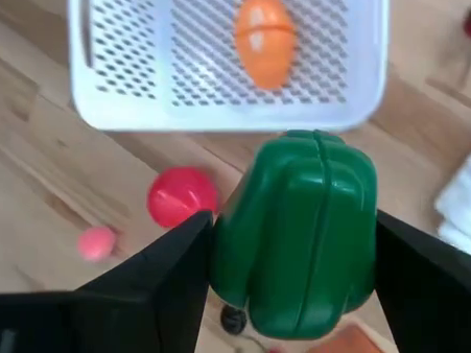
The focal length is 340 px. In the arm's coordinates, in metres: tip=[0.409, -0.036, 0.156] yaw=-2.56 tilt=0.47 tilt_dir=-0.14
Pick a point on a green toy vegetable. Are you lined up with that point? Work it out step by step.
Green toy vegetable: pixel (296, 234)
Where the gripper would land: (293, 222)
Gap right in the image ≈ 0.007 m
Gap up in the image ≈ 0.004 m
Image right, in the arm's axes = (cos(yaw), sin(yaw)) = (cos(-2.56), sin(-2.56)) = (-0.836, -0.549)
Image up, in the arm's axes = (-sin(yaw), cos(yaw)) = (0.549, -0.836)
Move = gap right * image right + gap up * image up = 0.007 * (-0.836, -0.549) + 0.004 * (0.549, -0.836) = (-0.004, -0.007) m
New position = tip + move = (0.409, -0.036) + (-0.004, -0.007) = (0.405, -0.043) m
Length of the move = sqrt((-0.004)^2 + (-0.007)^2) = 0.008 m
Lined up (within 0.02 m)? 0.008 < 0.02, so yes
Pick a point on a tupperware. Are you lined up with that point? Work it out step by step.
Tupperware: pixel (225, 111)
Where the gripper would land: (293, 222)
Gap right in the image ≈ -0.100 m
Gap up in the image ≈ 0.054 m
Image right, in the arm's axes = (cos(yaw), sin(yaw)) = (cos(-2.56), sin(-2.56)) = (-0.836, -0.549)
Image up, in the arm's axes = (-sin(yaw), cos(yaw)) = (0.549, -0.836)
Move = gap right * image right + gap up * image up = -0.100 * (-0.836, -0.549) + 0.054 * (0.549, -0.836) = (0.113, 0.010) m
New position = tip + move = (0.409, -0.036) + (0.113, 0.010) = (0.522, -0.026) m
Length of the move = sqrt(0.113^2 + 0.010^2) = 0.113 m
Lined up (within 0.02 m)? 0.113 >= 0.02, so no
